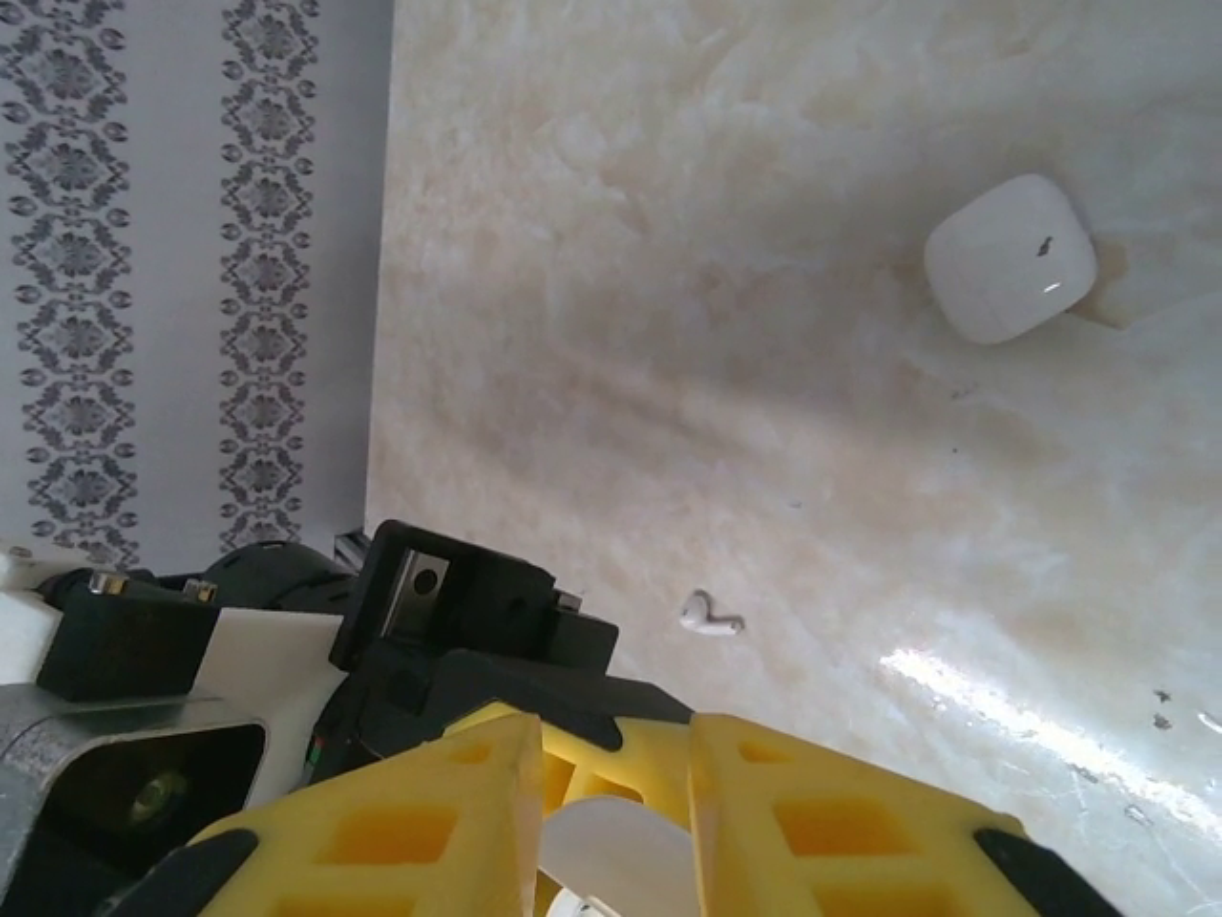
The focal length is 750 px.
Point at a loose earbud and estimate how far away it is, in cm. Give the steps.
Location: (697, 619)
Endpoints: (684, 602), (730, 635)
Apparent span = √((730 − 684)² + (635 − 602)²) = 57 px
Real span ≈ 2.8 cm
Distance = focal length × real span / apparent span = 750 × 2.8 / 57 = 36.8 cm
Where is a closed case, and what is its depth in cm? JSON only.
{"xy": [1011, 258], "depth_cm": 22.7}
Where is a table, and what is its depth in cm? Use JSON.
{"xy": [631, 287], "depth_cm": 38.9}
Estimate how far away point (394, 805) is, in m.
0.07
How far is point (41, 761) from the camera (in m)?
0.10
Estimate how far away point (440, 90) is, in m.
0.53
